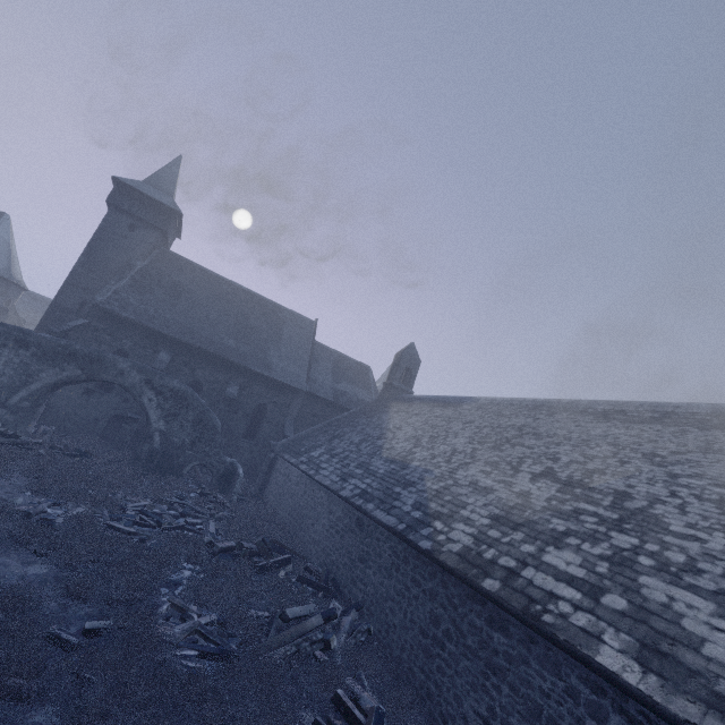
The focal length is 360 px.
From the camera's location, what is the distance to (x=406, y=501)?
11.0m

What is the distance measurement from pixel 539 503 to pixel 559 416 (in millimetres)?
5899

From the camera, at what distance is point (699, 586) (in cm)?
554

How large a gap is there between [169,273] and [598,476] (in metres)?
26.4

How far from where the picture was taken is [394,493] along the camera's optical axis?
11.7 metres

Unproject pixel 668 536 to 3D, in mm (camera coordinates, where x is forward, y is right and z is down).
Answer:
(6637, 5610, 3184)

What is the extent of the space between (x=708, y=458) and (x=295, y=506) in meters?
14.4

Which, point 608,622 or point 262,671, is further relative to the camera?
point 262,671

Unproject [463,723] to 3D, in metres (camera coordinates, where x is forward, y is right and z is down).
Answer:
(6.33, 1.77, 6.30)

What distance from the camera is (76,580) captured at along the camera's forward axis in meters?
7.14

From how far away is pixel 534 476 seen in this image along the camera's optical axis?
32.7 ft

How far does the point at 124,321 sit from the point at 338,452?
14.8 meters

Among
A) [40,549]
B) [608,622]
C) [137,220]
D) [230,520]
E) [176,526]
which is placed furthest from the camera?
[137,220]

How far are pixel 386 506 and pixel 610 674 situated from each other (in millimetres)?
6715

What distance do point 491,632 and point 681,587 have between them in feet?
10.2

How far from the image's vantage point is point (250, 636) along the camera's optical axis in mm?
7434

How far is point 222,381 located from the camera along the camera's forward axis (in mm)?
23203

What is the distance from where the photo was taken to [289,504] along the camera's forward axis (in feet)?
56.4

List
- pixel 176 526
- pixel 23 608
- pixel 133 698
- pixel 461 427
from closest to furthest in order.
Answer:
pixel 133 698 < pixel 23 608 < pixel 176 526 < pixel 461 427

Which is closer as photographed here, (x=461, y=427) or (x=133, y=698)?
(x=133, y=698)

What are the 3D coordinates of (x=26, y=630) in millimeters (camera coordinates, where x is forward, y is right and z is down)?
(5367, -4973, 3967)

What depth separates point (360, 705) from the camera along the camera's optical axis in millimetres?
6148

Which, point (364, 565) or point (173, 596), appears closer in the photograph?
point (173, 596)
